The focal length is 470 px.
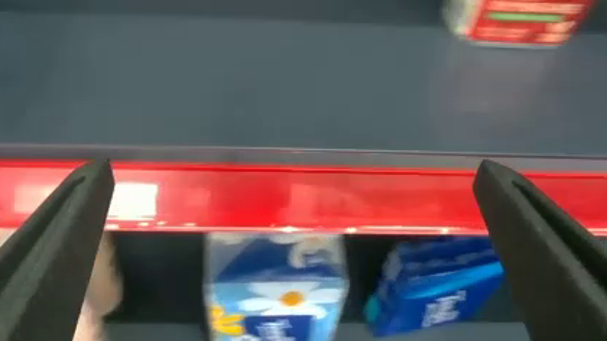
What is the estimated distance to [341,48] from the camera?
316 mm

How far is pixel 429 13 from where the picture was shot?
1.165 feet

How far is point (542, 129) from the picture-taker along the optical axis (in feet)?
0.94

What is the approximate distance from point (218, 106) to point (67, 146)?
0.08m

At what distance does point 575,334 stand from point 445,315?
0.54 metres

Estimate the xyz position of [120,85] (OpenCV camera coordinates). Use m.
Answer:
(-0.108, -0.050, 0.271)

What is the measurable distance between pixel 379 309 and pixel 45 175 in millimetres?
440

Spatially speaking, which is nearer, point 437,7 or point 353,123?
point 353,123

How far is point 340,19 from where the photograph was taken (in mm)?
339

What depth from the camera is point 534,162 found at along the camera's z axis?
27.0 cm

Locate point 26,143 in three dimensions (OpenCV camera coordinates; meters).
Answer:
(-0.143, -0.014, 0.231)

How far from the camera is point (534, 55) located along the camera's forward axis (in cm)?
33.5

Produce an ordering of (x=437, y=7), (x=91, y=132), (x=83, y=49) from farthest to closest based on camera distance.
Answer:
(x=437, y=7) > (x=83, y=49) > (x=91, y=132)

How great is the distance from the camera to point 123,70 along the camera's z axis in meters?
0.28

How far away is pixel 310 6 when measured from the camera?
0.35 m

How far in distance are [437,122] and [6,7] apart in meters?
0.30

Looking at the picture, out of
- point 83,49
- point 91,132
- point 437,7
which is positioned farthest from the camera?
point 437,7

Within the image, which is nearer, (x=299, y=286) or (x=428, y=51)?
(x=428, y=51)

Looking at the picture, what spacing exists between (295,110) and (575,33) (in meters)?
0.23

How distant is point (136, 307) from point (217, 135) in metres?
0.43

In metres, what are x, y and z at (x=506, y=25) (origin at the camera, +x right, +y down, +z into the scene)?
(0.132, -0.095, 0.329)

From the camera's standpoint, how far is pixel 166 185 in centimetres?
24.2
